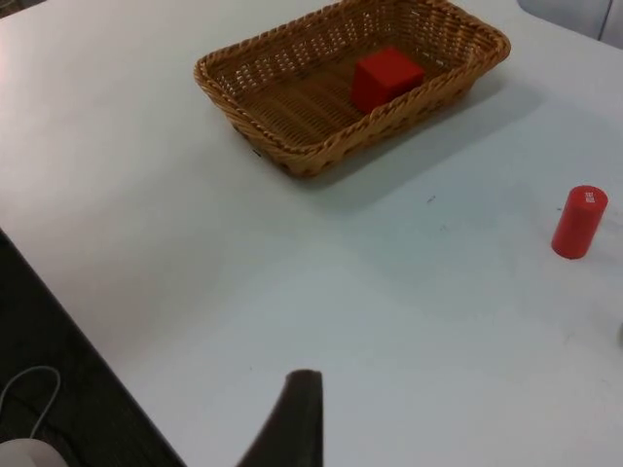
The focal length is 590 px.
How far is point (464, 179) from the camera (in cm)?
57.1
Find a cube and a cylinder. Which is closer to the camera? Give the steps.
Cube: at (386, 77), depth ≈ 57.5 cm
Cylinder: at (579, 221), depth ≈ 47.0 cm
Comparison: 47.0 < 57.5
Closer: cylinder
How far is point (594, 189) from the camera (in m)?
0.469
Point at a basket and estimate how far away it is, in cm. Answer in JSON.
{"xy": [293, 155], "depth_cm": 52.2}
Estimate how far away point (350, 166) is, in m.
0.590
